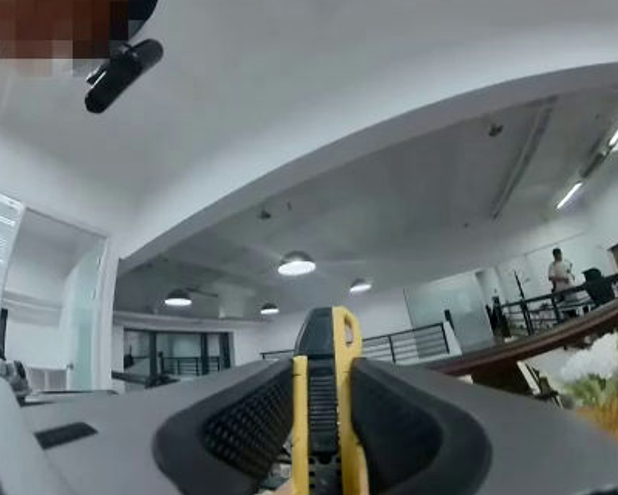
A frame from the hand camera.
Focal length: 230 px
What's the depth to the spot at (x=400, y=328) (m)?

6.38 m

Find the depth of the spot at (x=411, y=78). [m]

1.10 m

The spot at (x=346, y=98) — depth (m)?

1.28 m

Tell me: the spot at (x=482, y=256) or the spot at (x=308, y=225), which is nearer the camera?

the spot at (x=308, y=225)

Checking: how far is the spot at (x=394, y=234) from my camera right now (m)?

5.51 m

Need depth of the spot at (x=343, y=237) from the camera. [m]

5.36 m

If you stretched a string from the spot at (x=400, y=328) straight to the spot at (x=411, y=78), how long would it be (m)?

6.62 m

